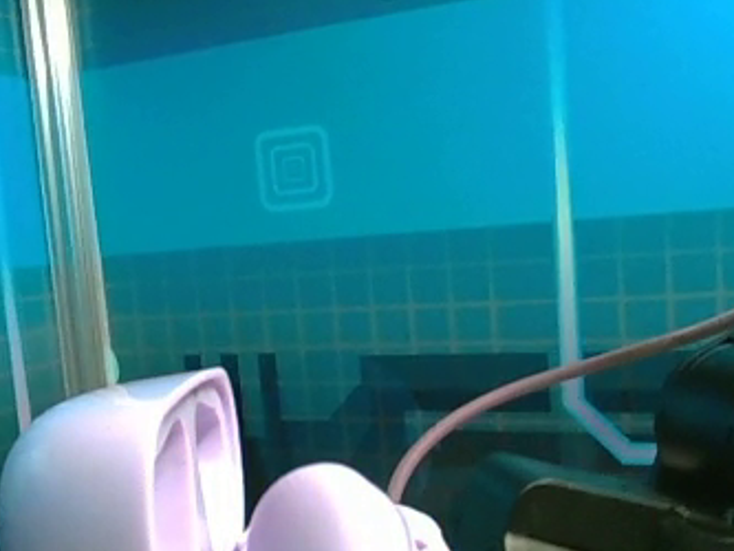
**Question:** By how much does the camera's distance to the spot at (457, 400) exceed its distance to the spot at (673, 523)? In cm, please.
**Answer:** 51.7

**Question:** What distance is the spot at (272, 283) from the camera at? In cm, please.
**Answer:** 82.8

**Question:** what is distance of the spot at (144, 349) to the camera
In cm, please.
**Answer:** 89.0

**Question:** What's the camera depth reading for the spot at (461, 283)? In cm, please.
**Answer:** 75.7

